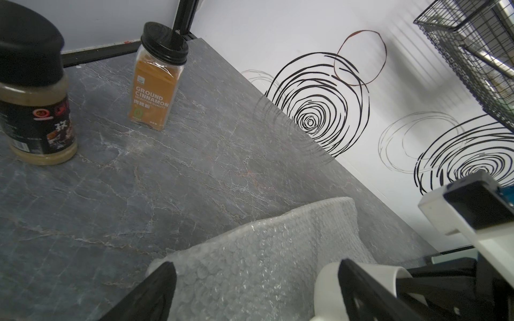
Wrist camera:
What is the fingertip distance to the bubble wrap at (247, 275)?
13.5 cm

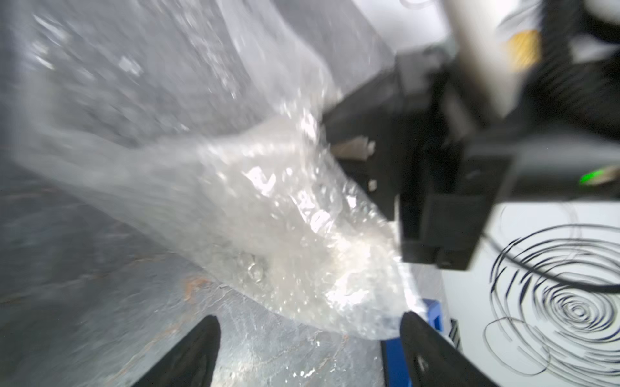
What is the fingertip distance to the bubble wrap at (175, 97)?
15.3 cm

